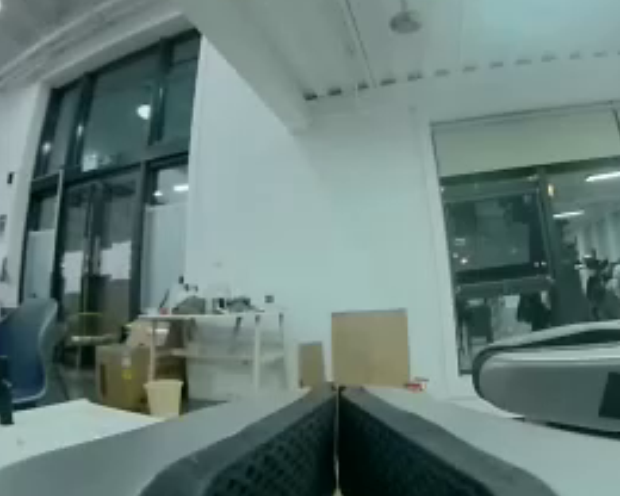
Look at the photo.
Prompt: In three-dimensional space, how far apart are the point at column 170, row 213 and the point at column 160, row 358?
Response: 175 cm

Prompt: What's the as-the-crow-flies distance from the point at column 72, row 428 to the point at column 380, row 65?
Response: 287 cm

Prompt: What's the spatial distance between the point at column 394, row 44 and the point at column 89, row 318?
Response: 433 cm

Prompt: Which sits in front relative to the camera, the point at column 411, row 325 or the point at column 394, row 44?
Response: The point at column 394, row 44

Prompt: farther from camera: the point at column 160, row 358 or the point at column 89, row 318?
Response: The point at column 89, row 318

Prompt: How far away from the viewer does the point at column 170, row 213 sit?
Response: 395 cm

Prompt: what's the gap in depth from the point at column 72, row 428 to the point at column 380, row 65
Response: 176 cm

